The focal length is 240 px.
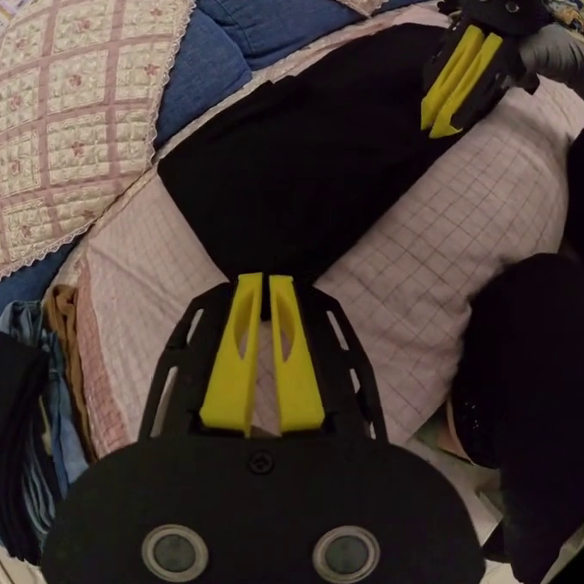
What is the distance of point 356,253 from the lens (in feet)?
1.079

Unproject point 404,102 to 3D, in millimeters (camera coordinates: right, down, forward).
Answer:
(235, -363, 360)

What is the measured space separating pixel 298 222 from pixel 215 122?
0.404 metres

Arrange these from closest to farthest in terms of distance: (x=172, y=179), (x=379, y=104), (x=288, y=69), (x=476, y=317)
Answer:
(x=476, y=317), (x=379, y=104), (x=172, y=179), (x=288, y=69)

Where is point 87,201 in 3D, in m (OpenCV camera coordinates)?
(-0.651, -0.285, 0.560)

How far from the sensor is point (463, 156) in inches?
12.68

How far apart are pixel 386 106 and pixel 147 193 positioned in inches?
25.30

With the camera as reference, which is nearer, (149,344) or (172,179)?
(149,344)

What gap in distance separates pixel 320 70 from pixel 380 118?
0.867ft

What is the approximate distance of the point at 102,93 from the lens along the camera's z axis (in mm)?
400

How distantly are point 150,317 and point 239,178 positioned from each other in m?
0.320

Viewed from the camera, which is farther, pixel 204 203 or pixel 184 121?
pixel 184 121

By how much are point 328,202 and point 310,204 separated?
0.028m

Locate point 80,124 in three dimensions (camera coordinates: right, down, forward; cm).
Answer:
(-60.5, -48.3, 41.6)

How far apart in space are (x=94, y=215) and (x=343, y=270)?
32.19 inches

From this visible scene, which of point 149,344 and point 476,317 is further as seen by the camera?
point 149,344

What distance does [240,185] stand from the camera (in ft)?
1.353

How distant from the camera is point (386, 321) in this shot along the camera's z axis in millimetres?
295

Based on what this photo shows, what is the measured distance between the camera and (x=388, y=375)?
0.274 metres

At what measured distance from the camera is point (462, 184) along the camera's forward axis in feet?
1.021

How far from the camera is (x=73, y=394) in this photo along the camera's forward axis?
1.389 ft

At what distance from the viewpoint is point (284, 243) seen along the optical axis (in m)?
0.352

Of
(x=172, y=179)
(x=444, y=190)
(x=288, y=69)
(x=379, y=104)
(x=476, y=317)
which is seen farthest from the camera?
(x=288, y=69)
